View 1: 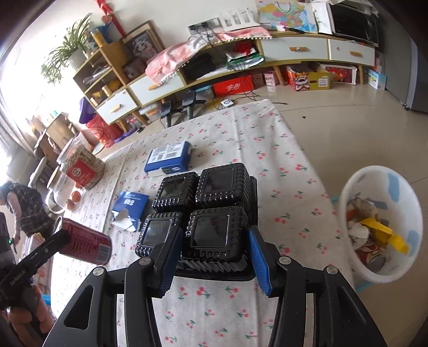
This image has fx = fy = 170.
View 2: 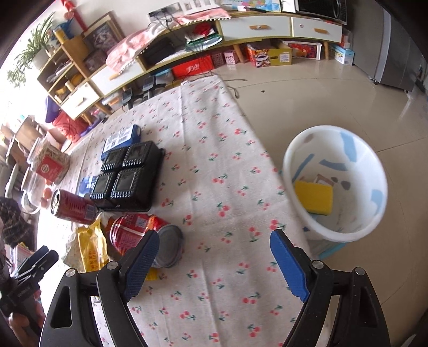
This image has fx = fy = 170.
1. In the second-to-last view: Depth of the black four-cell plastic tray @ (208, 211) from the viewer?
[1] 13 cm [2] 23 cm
[1] 13 cm
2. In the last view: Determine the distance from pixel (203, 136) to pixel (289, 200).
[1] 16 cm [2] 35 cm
[1] 16 cm
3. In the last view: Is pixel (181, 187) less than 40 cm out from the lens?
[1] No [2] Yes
[2] Yes
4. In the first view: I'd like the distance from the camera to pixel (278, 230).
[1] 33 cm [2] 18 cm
[2] 18 cm
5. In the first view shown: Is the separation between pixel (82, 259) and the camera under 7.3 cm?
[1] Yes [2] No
[2] No
